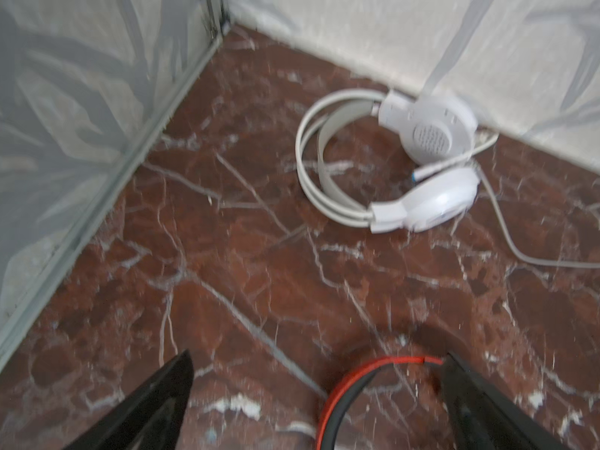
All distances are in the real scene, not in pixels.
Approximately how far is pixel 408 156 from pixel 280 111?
0.668 ft

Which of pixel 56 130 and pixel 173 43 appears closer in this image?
pixel 56 130

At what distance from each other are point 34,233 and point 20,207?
0.108ft

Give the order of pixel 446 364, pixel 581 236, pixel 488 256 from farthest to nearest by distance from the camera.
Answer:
1. pixel 581 236
2. pixel 488 256
3. pixel 446 364

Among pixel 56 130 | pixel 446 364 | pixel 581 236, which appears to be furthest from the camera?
pixel 581 236

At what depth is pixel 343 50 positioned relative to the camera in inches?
17.36

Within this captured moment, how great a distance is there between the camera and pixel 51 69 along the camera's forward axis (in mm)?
264

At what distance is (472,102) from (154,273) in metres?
0.55

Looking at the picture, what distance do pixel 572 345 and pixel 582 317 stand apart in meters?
0.04

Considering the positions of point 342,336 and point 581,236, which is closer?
point 342,336

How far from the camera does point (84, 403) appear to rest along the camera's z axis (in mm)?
245

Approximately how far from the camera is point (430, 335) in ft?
0.97

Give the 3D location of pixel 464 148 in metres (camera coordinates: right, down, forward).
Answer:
(0.204, -0.088, 0.300)

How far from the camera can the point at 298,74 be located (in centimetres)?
40.4

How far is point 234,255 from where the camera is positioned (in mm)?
302

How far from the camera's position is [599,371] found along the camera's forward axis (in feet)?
0.99

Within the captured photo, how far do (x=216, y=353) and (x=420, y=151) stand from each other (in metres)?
0.35

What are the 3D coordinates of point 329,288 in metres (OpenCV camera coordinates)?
(0.036, 0.072, 0.301)

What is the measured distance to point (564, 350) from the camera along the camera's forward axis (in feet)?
1.01

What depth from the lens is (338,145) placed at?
0.37 meters

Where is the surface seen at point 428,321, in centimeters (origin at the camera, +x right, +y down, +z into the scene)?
(15.9, 11.0, 30.1)

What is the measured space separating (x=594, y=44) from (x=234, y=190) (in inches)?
20.08

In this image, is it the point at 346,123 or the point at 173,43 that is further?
the point at 173,43
